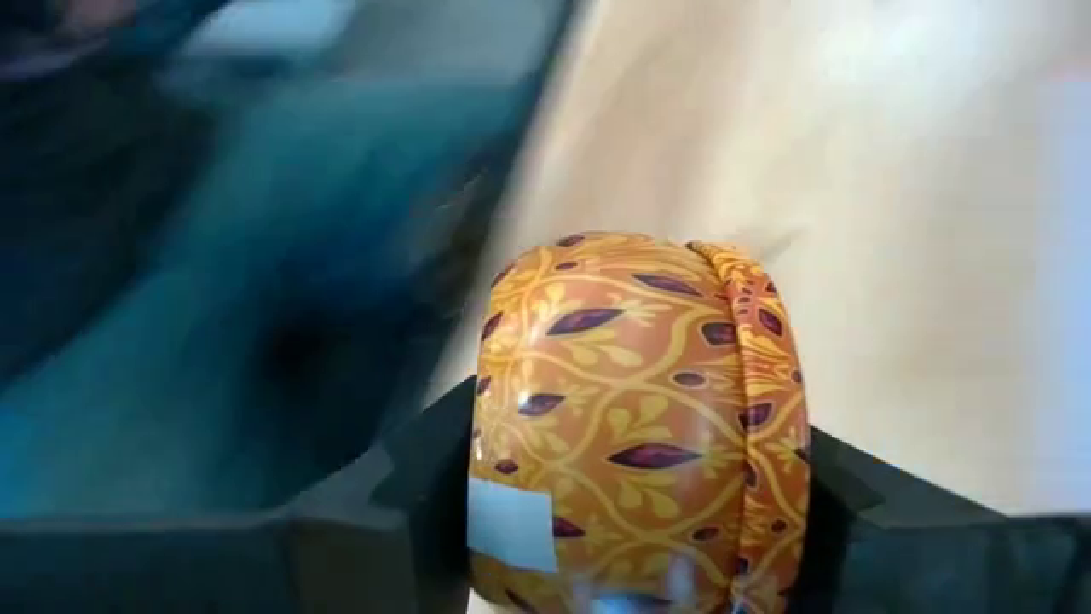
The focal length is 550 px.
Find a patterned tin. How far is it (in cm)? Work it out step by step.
Position in the image: (624, 410)
Edge pixels: (473, 422), (807, 422)
Apparent size = 807 - 473 = 334 px
True size ≈ 4.0 cm
Distance from the camera = focal length * true size / apparent size = 550 * 4.0 / 334 = 6.6 cm
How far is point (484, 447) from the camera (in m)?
0.068
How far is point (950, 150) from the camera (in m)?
0.247
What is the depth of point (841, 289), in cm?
23.5
